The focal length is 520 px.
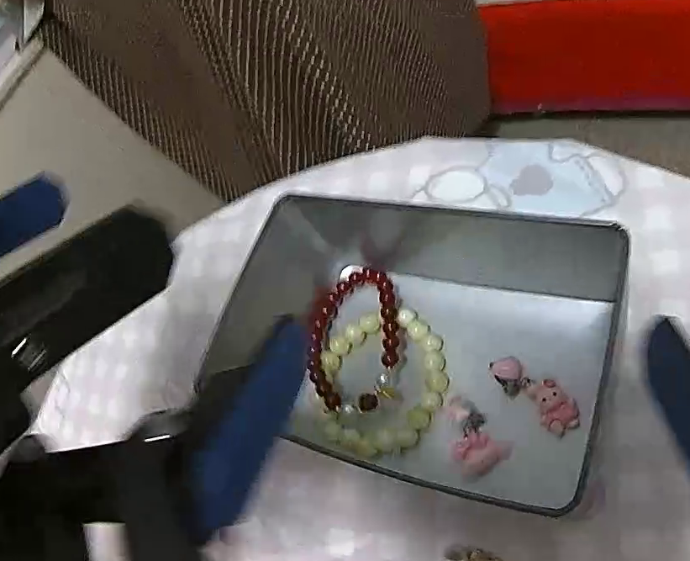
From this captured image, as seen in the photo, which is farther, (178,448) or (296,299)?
(296,299)

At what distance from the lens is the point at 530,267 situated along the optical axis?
0.20 metres

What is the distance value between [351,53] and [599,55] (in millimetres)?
567

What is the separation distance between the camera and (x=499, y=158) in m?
0.26

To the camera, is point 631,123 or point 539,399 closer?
point 539,399

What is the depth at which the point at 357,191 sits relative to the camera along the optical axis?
298mm

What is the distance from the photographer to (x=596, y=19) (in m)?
0.78

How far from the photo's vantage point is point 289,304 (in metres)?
0.24

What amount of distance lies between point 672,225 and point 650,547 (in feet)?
0.47

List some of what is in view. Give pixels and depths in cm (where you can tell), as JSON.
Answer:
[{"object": "dark red bead bracelet", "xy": [340, 313]}, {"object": "pale green bead bracelet", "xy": [434, 378]}, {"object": "metal tin", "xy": [608, 244], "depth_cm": 15.8}]

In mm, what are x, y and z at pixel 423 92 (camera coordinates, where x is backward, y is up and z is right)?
(-782, 299, 119)

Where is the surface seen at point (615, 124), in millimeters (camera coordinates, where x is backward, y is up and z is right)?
(-1005, 340, 598)

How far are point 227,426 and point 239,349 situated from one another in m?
0.13

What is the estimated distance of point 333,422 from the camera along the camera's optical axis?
0.23 meters

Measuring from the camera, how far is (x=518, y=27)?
0.86 meters

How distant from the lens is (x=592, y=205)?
0.23 m

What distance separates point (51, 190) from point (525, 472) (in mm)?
203

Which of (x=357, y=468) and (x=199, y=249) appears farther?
(x=199, y=249)
